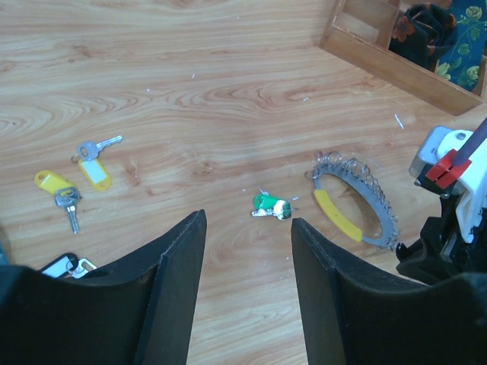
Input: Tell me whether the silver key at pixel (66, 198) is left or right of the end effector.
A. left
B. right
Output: A
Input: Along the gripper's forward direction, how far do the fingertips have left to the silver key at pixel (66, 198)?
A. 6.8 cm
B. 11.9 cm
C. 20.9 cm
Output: B
